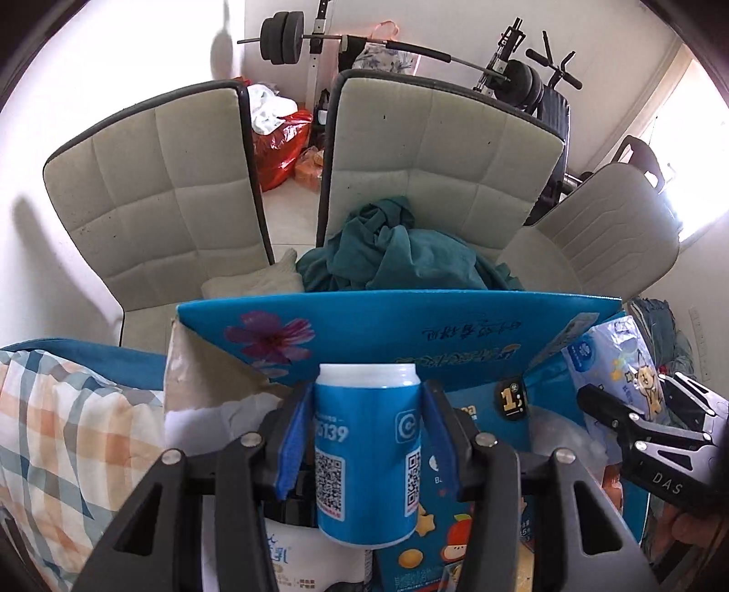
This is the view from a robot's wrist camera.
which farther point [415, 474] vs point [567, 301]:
point [567, 301]
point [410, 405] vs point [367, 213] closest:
point [410, 405]
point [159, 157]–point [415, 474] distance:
44.8 cm
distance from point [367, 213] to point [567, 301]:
31.1 cm
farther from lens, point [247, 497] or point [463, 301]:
point [463, 301]
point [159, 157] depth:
26.6 cm
